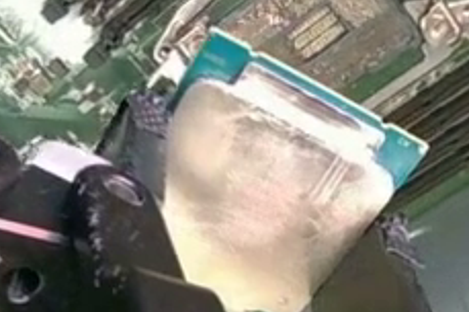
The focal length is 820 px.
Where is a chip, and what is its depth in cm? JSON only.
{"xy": [273, 202], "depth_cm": 14.6}
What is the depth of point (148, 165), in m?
0.127
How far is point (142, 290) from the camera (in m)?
0.089
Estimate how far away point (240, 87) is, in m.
0.136
